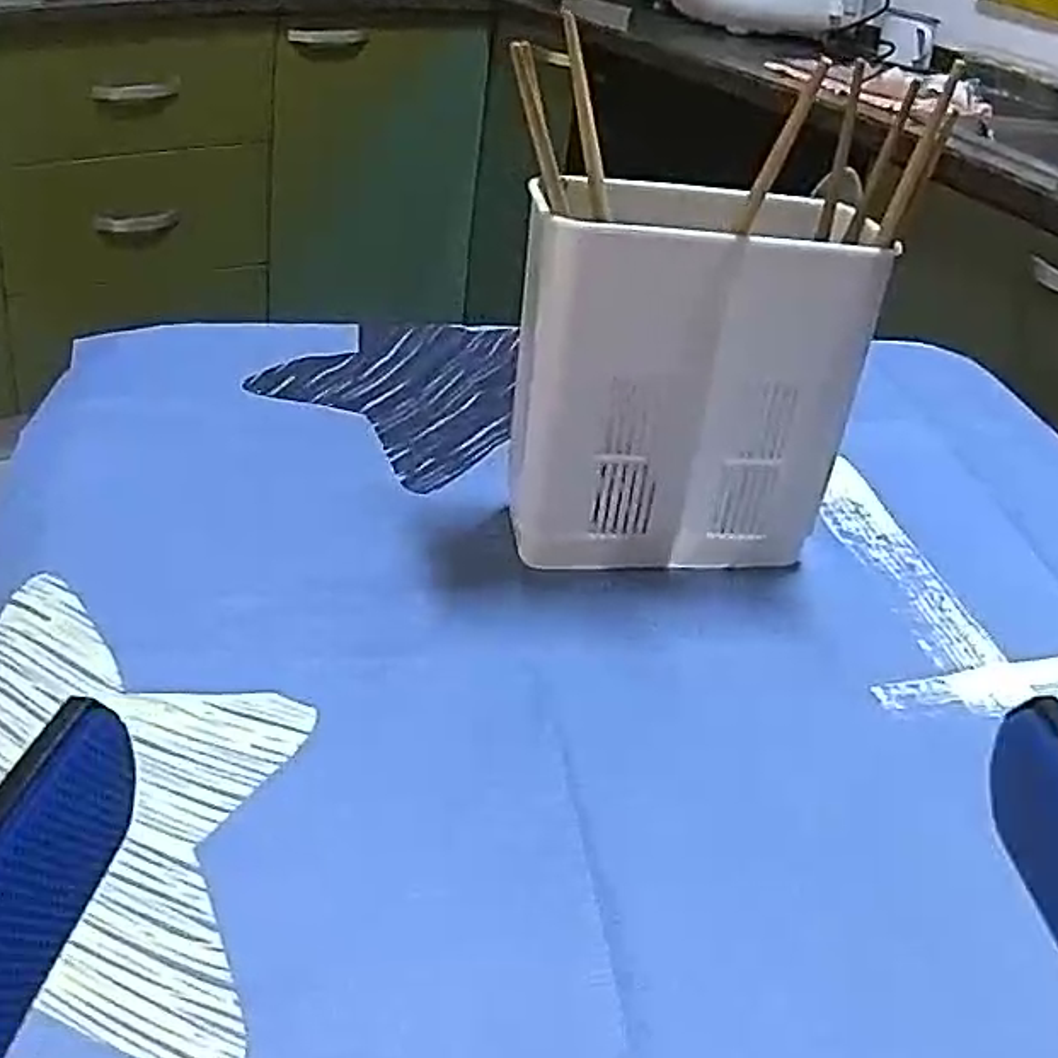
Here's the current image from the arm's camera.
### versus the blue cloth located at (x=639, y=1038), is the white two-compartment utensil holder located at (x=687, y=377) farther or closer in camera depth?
farther

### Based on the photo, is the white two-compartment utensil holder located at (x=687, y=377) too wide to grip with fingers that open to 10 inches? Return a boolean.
False

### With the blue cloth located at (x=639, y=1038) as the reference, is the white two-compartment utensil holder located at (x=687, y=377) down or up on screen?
up

